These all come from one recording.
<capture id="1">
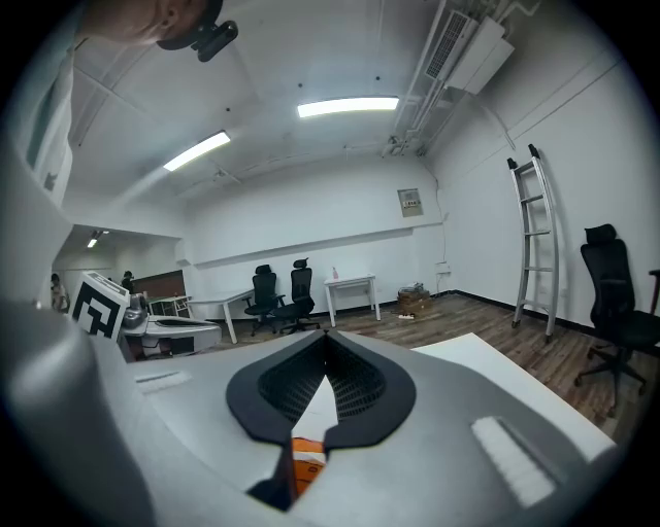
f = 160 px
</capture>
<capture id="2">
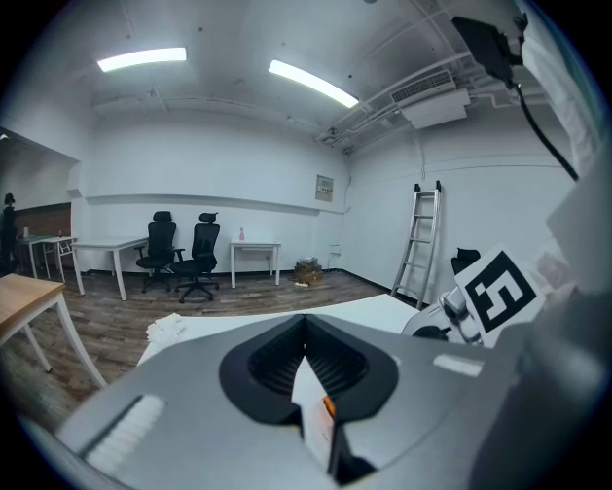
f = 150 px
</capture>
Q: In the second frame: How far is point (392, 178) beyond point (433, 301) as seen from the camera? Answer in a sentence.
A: The camera's distance to point (392, 178) is greater than its distance to point (433, 301) by 0.56m.
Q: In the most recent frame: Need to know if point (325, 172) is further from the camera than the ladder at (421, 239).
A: Yep
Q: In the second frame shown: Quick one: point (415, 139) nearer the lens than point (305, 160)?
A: Yep
